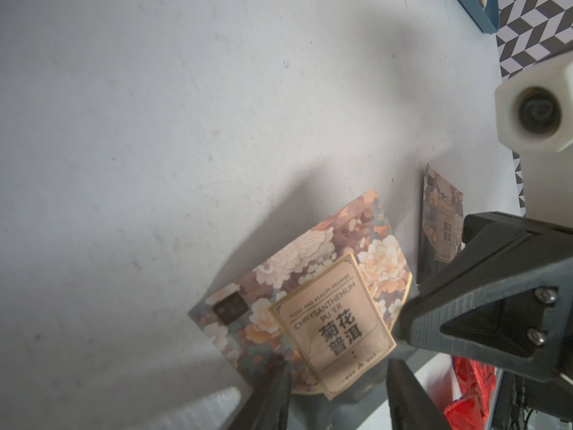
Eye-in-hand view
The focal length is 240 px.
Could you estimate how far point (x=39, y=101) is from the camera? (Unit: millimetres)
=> 67mm
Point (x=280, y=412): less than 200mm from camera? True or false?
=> true
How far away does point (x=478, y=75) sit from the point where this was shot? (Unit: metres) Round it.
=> 0.29m
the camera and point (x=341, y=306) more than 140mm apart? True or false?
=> false
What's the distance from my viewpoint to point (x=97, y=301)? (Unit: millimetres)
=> 69mm
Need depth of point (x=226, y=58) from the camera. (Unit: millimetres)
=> 92mm
